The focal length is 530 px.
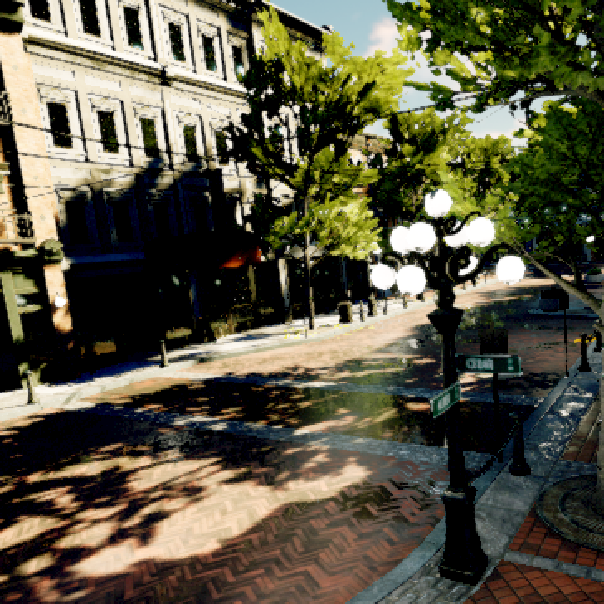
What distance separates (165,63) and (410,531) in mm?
20127

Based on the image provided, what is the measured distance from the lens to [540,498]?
19.8 feet

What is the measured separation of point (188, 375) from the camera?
54.9ft

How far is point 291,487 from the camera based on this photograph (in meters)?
7.82

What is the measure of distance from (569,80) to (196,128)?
19601 millimetres

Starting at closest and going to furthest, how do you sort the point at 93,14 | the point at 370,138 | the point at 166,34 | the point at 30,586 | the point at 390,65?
the point at 30,586 < the point at 390,65 < the point at 93,14 < the point at 166,34 < the point at 370,138

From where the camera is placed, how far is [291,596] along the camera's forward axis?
17.4 ft

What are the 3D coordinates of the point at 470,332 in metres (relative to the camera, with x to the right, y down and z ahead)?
(6.11, 1.13, 18.28)

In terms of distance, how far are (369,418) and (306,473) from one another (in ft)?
8.42

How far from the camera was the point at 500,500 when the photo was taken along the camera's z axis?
244 inches

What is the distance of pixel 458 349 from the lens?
1583cm

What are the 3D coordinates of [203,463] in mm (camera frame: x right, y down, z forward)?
(-1589, 2770, 9275)

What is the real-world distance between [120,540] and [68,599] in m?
1.14

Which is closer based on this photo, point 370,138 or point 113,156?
point 113,156

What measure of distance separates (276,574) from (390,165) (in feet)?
78.5

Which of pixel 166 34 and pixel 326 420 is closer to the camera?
pixel 326 420

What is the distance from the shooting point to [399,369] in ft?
46.7

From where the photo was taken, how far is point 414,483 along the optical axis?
7.28 metres

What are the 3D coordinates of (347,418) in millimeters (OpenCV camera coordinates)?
(983, 2381, 10593)

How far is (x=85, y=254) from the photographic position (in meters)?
19.0

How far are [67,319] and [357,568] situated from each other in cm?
1430

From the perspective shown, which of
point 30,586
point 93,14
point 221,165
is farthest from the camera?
point 221,165

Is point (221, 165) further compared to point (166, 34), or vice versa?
point (221, 165)
